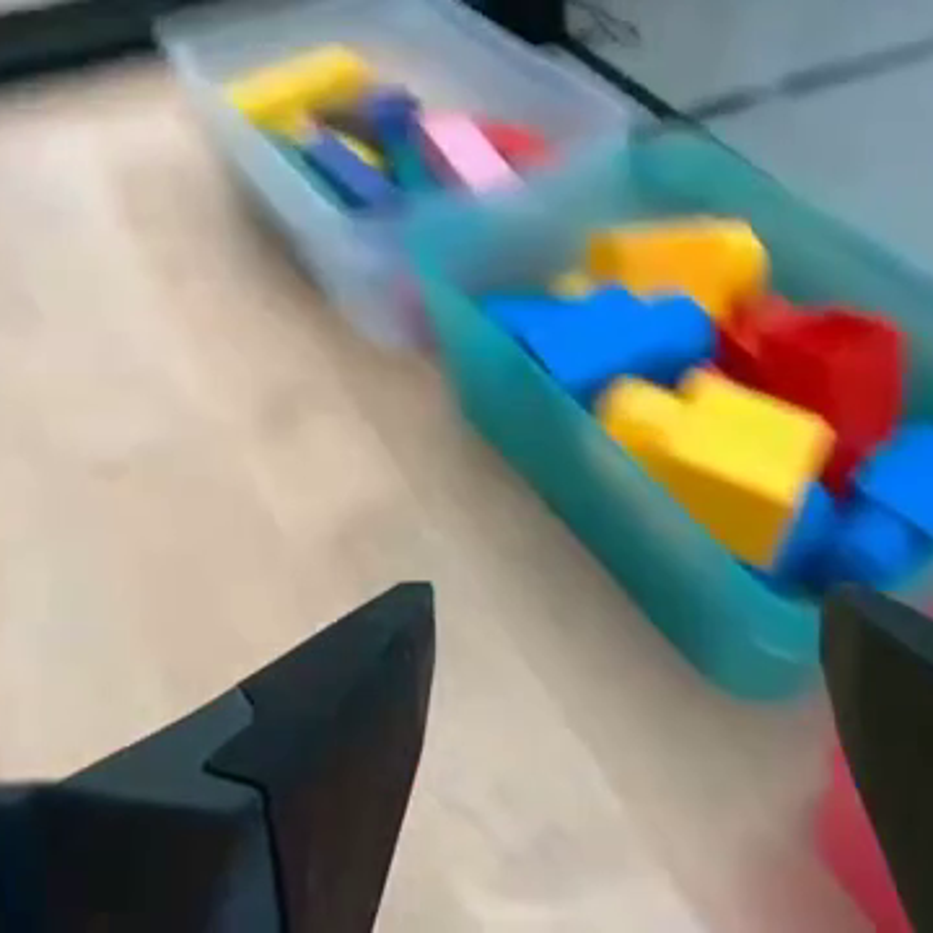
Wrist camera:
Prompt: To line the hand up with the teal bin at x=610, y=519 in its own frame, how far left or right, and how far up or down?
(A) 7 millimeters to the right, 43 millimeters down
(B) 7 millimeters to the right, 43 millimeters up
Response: A

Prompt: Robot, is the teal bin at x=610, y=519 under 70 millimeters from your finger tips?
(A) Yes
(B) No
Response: B

